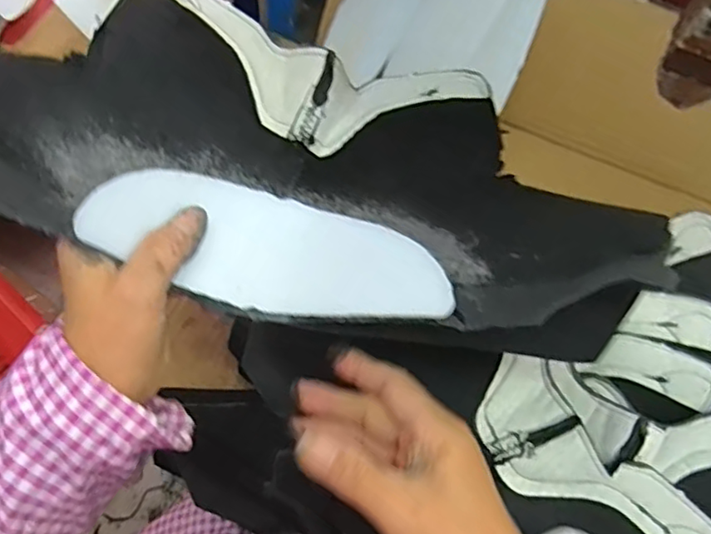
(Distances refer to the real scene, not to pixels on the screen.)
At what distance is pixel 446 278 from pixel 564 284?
0.175 ft

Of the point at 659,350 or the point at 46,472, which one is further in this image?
the point at 659,350

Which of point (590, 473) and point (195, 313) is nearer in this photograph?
point (590, 473)

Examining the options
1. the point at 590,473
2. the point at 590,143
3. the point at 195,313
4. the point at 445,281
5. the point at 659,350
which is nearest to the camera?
the point at 445,281

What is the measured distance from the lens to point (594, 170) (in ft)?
1.97

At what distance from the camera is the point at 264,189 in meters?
0.34

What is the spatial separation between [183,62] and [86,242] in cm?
12.5

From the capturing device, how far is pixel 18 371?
0.28 meters

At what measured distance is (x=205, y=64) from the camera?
13.63 inches

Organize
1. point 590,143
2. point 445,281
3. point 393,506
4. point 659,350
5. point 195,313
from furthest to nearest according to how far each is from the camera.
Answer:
point 590,143
point 195,313
point 659,350
point 445,281
point 393,506

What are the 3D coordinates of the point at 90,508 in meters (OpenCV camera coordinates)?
(-0.139, 0.126, 0.296)

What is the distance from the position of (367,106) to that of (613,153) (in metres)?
0.31

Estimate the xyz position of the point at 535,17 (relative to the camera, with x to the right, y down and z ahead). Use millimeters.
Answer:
(152, -213, 558)

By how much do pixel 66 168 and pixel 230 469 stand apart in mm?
284

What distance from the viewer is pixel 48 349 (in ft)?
0.91

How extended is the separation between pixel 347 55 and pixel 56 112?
14.80 inches

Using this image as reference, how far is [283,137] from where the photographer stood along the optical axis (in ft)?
1.16

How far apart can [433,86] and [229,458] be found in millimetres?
311

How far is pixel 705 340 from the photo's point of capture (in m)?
0.42

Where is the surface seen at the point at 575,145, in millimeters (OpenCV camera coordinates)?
(203, -112, 602)

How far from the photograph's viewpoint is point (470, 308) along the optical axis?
293 millimetres

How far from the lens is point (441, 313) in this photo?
0.960 ft
